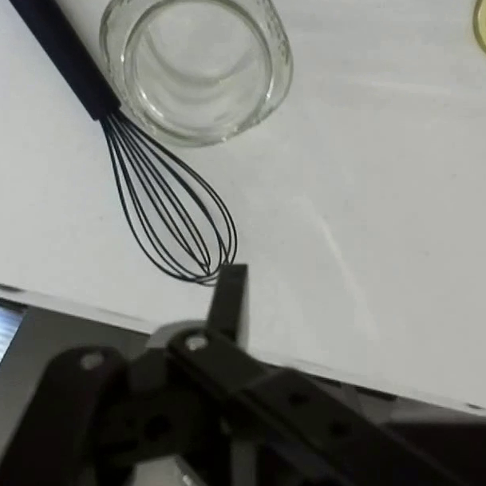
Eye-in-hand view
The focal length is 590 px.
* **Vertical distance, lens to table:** 40.9 centimetres
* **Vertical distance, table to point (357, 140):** 0.0 centimetres
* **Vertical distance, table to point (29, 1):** 1.9 centimetres
